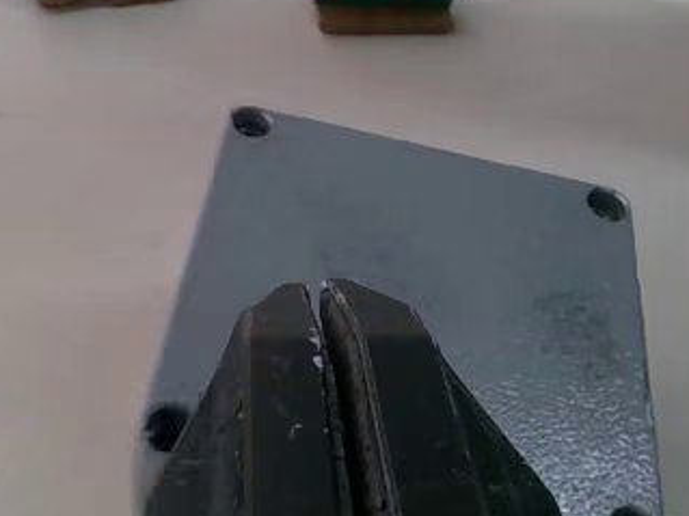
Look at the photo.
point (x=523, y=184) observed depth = 151 mm
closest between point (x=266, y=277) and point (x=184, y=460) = point (x=184, y=460)
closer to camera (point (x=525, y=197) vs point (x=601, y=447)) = point (x=601, y=447)
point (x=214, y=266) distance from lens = 126 mm
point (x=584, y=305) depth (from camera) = 141 mm
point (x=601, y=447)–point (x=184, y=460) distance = 79 mm
